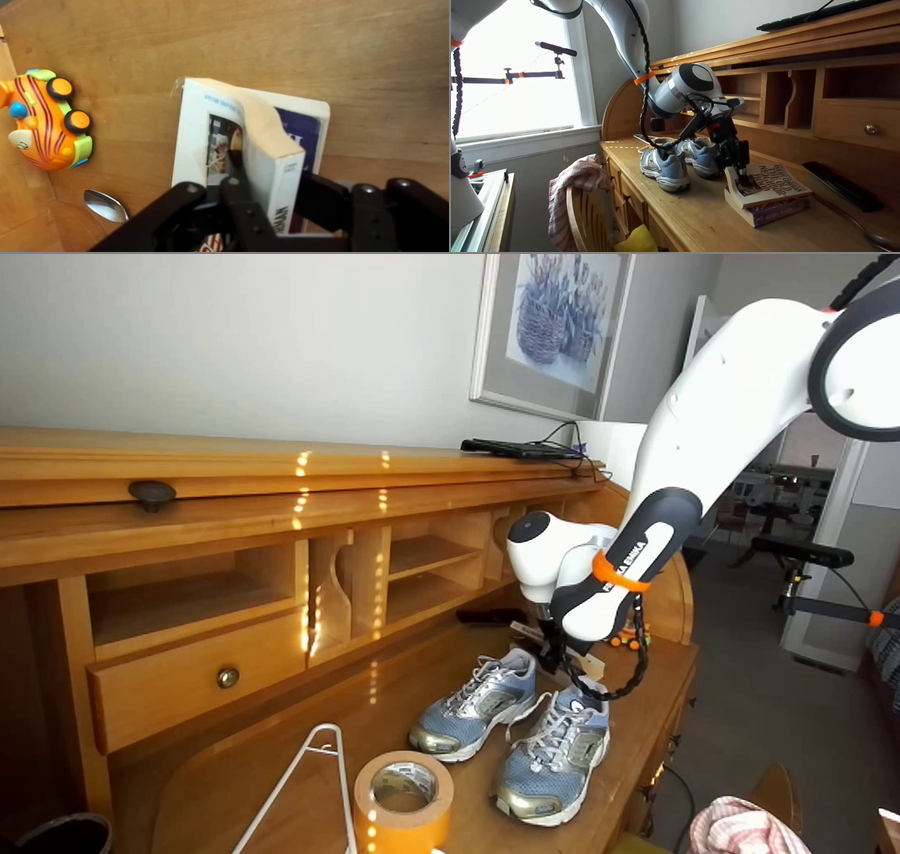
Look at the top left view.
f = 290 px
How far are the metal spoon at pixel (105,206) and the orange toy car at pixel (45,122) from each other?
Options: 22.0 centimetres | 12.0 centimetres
12.0 centimetres
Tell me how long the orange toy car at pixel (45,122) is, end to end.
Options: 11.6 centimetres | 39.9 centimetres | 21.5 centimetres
11.6 centimetres
